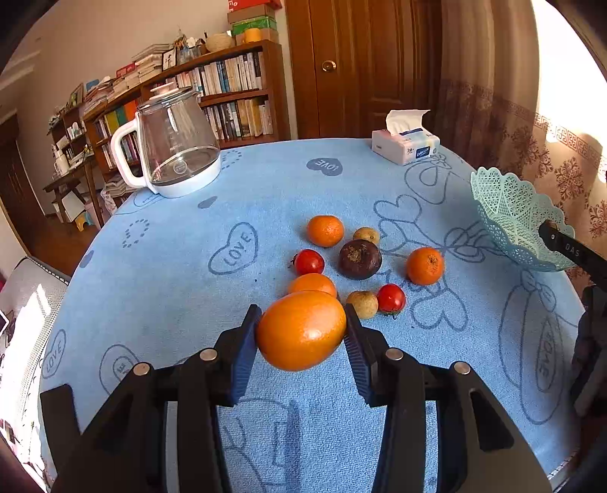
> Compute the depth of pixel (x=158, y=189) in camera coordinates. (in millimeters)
about 367 mm
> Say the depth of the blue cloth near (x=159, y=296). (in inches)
about 8.7 in
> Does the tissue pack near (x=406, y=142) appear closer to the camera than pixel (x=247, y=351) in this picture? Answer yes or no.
no
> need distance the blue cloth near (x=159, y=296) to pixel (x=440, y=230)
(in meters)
about 0.348 m
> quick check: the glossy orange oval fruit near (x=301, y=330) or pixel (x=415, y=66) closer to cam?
the glossy orange oval fruit near (x=301, y=330)
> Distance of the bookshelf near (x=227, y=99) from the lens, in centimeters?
about 96.6 cm
